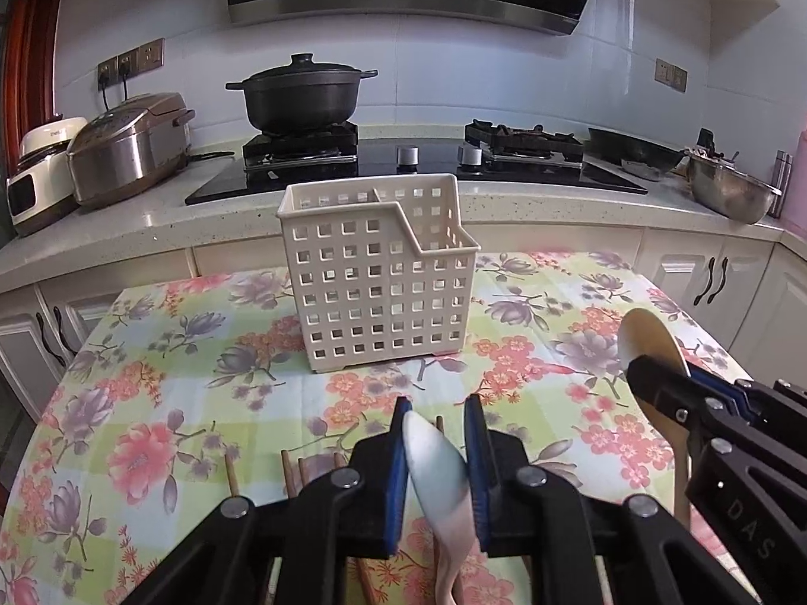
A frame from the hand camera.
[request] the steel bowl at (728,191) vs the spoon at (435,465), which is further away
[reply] the steel bowl
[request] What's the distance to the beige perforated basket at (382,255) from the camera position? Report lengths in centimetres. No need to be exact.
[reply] 26 centimetres
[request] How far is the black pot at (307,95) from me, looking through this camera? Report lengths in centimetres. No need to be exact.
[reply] 51 centimetres
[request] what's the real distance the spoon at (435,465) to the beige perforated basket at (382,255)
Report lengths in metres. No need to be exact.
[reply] 0.18 metres
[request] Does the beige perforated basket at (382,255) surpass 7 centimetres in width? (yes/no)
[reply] yes
